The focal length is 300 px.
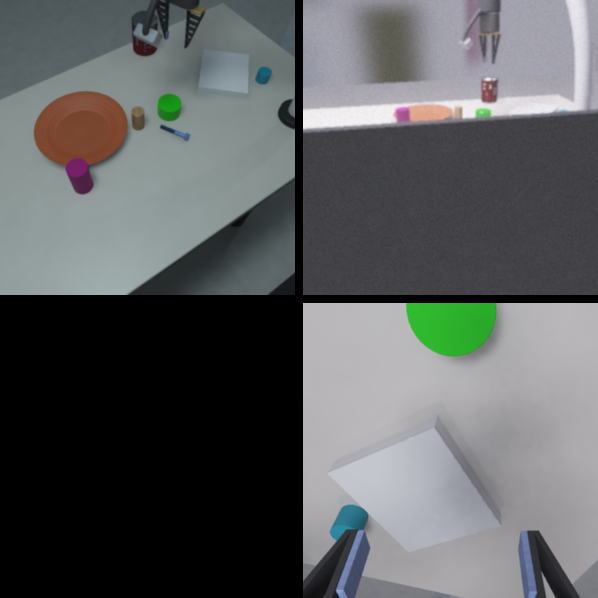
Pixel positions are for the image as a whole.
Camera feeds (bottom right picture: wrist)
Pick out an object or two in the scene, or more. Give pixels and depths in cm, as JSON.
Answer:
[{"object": "box", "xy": [418, 486], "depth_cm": 33.2}, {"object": "cylinder", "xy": [451, 325], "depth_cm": 21.2}]

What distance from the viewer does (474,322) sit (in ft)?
0.686

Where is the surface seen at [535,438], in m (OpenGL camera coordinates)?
(0.088, 0.012, -0.308)

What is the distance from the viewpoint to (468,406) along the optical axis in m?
0.294

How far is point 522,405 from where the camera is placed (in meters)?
0.287

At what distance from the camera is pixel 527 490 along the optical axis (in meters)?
0.352

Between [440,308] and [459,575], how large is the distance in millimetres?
397

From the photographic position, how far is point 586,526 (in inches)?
14.97

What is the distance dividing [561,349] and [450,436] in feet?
0.436

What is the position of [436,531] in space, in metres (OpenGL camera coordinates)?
(-0.016, -0.099, -0.375)

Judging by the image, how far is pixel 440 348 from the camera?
0.731 feet

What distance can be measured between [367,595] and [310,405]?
6.692 ft

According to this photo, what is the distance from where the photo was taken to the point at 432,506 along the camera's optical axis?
0.349m

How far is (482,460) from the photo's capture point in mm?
333

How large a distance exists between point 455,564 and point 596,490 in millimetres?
235
